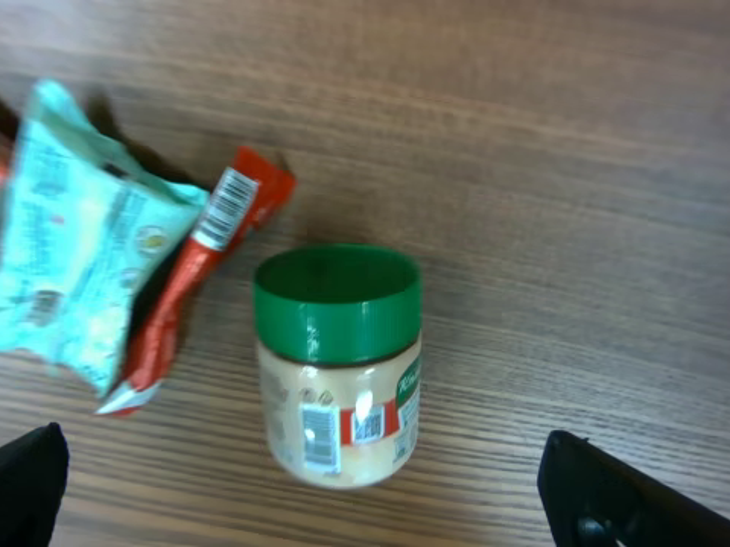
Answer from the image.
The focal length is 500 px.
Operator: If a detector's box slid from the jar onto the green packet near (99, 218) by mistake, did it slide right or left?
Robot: left
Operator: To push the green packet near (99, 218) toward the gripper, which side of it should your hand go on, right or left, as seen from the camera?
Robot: left
